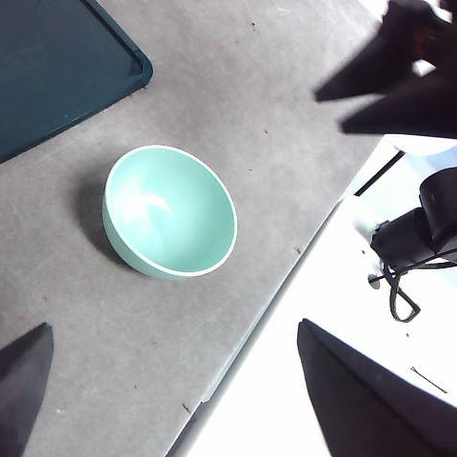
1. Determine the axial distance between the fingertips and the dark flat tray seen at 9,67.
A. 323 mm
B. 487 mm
A. 323 mm
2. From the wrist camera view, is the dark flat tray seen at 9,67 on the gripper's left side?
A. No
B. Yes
B. Yes
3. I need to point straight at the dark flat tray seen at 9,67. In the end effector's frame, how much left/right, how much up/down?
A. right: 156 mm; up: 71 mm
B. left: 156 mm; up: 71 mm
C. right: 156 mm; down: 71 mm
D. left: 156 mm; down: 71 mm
B. left: 156 mm; up: 71 mm
